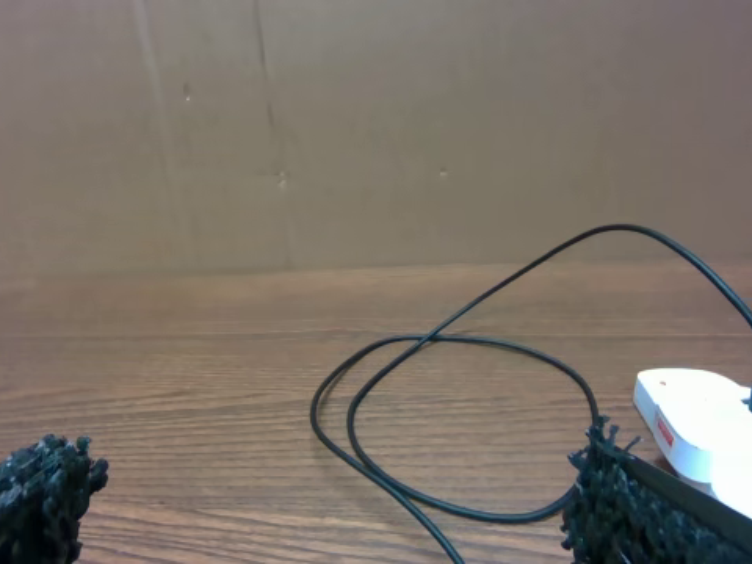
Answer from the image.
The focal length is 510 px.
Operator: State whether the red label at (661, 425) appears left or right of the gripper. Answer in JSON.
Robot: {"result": "right"}
